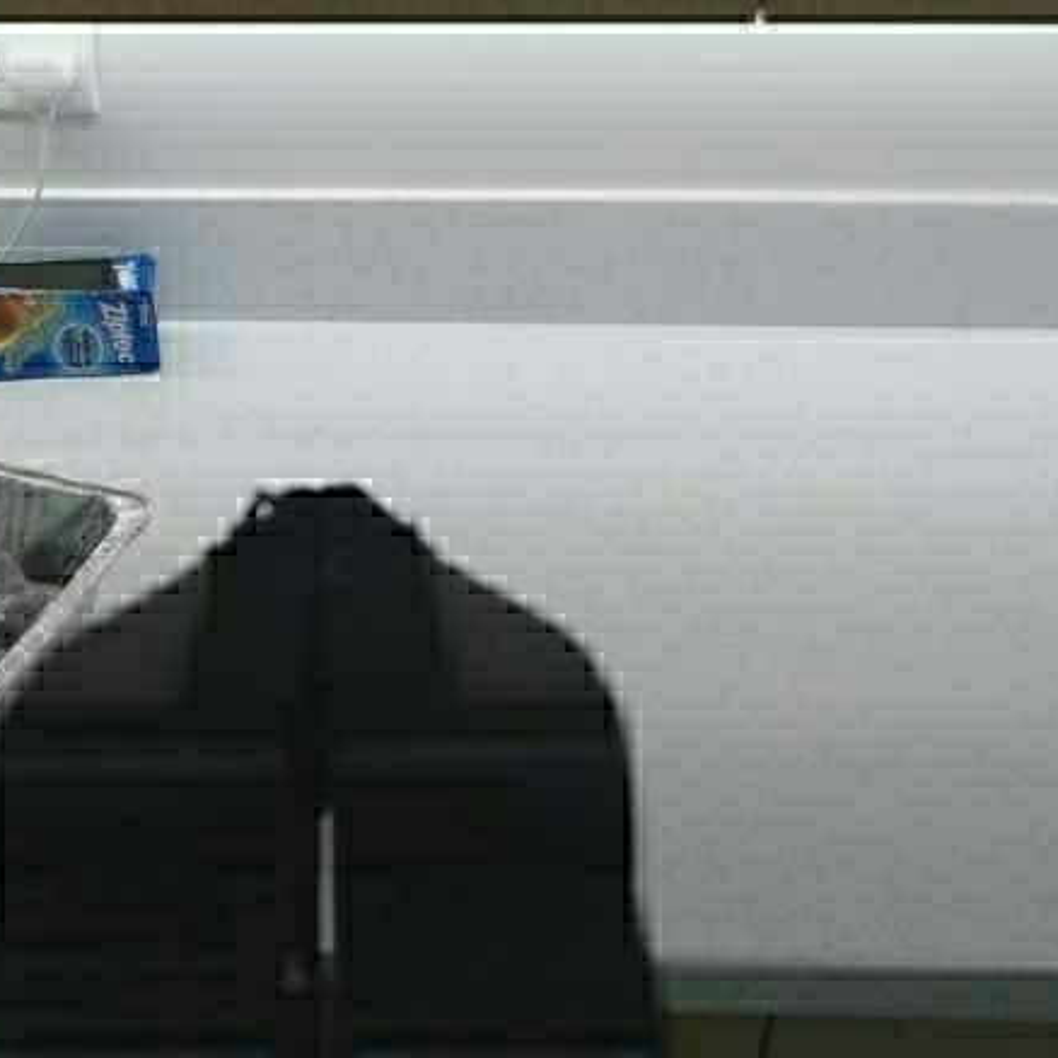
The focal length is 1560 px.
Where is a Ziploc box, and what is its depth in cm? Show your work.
Position in the image: (6, 320)
Edges: (14, 265), (20, 378)
Size in the image = √((20 − 14)² + (378 − 265)²) = 113 px
Actual size ≈ 7.1 cm
Depth = focal length × actual size / size in the image = 1560 × 7.1 / 113 = 98.0 cm
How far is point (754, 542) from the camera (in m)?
0.827
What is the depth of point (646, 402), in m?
0.952
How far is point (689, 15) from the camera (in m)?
0.662
